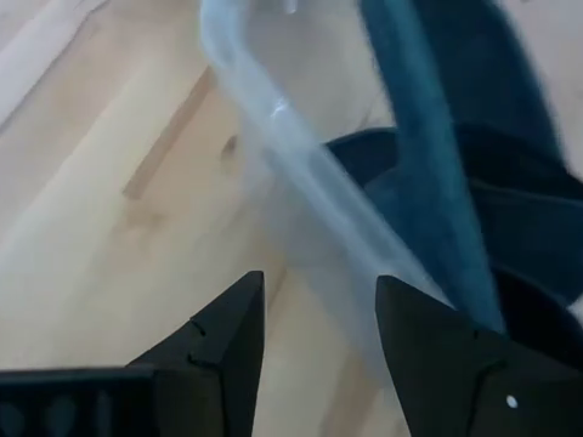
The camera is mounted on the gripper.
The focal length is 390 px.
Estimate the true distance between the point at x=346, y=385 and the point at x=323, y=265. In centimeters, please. 8
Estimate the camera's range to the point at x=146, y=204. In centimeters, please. 26
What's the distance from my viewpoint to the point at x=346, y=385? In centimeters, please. 24
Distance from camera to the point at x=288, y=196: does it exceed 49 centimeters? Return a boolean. False
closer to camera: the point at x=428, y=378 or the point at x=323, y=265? point at x=428, y=378
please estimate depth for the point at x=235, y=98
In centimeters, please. 30
